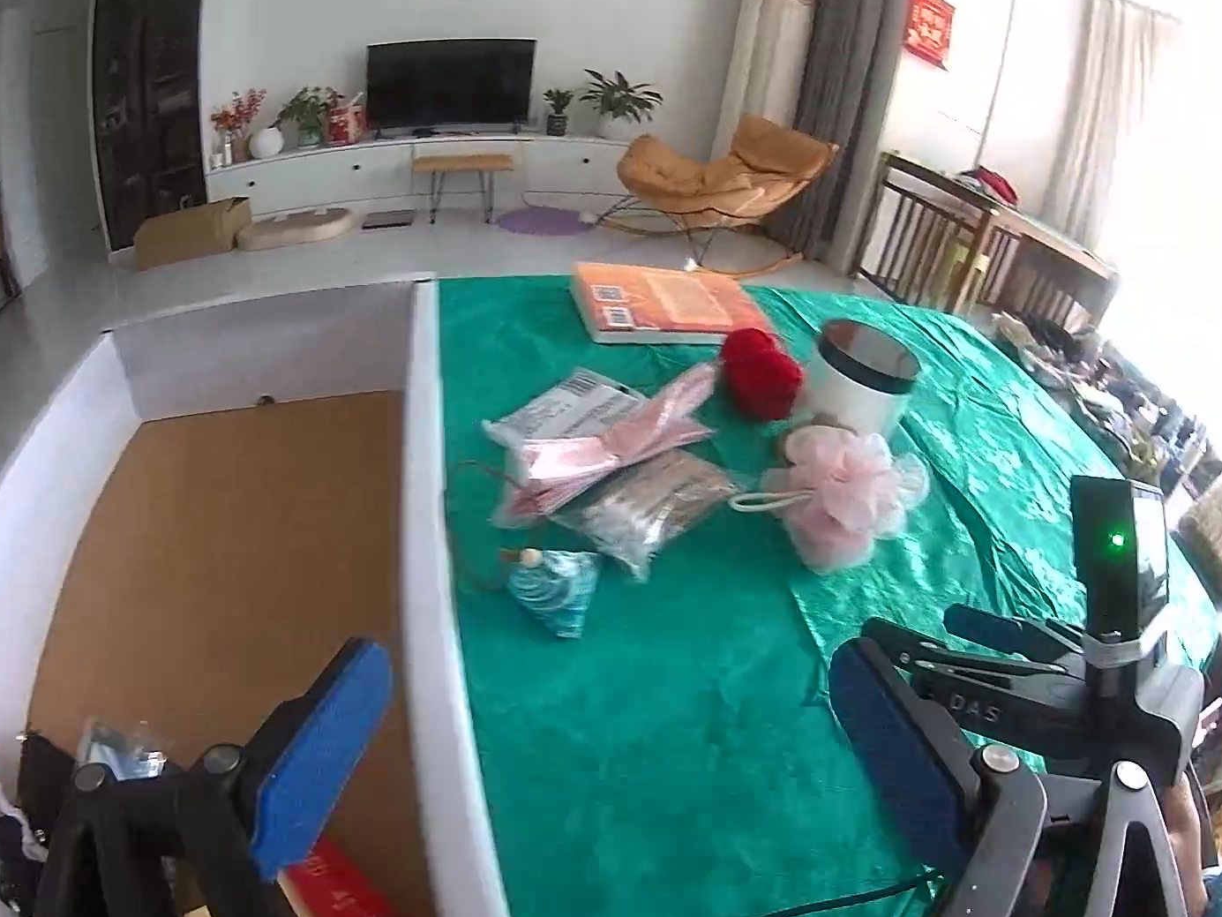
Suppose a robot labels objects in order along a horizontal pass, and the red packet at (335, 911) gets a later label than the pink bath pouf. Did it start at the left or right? right
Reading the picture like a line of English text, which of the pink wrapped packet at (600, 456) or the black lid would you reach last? the black lid
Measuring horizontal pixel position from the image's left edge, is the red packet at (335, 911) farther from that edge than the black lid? no
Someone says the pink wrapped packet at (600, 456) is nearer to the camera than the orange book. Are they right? yes
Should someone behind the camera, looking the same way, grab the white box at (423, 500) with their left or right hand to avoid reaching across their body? left
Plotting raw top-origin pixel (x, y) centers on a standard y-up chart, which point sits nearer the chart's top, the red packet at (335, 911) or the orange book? the red packet
